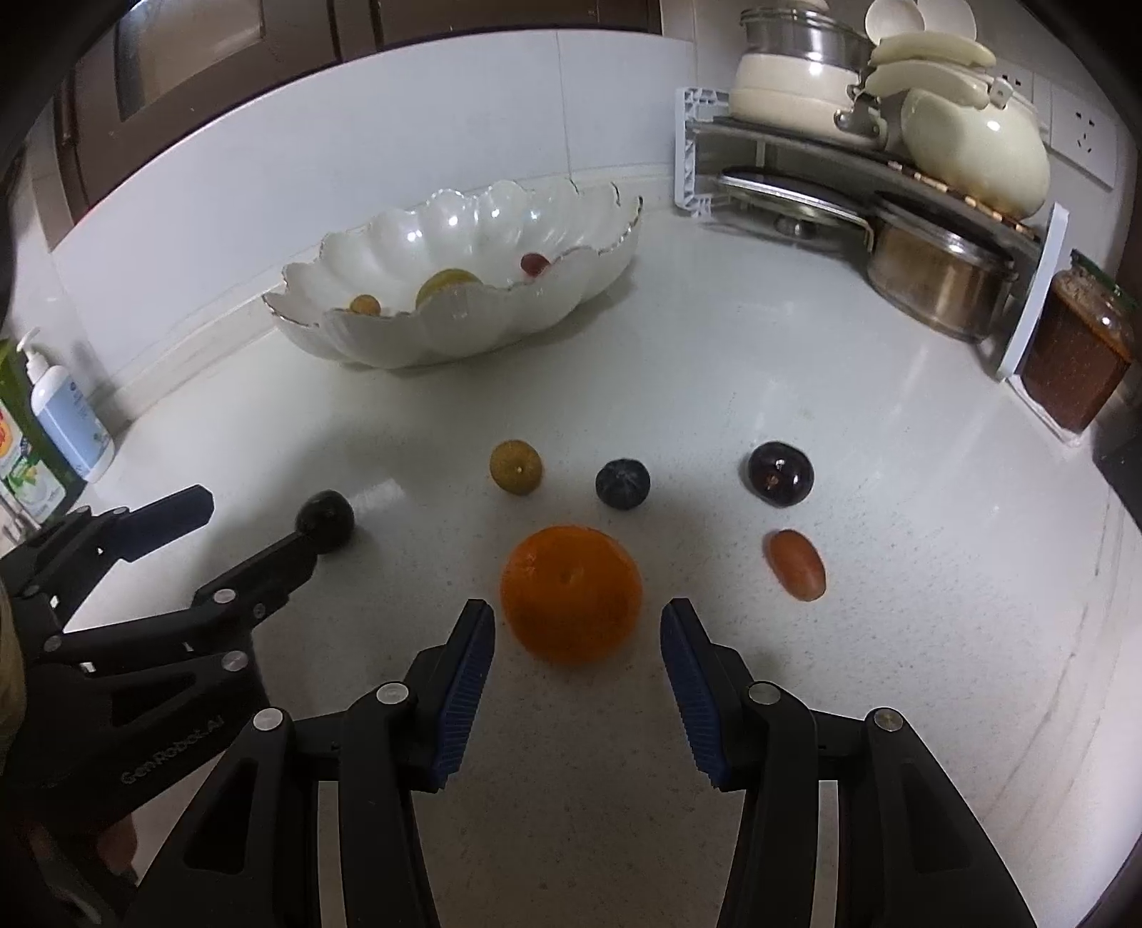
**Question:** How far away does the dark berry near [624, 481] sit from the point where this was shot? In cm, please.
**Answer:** roughly 17.7 cm

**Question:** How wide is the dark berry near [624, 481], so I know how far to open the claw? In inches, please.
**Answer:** roughly 0.9 in

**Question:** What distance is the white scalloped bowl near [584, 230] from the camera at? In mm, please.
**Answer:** roughly 319 mm

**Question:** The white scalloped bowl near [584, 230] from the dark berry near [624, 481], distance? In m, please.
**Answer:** roughly 0.255 m

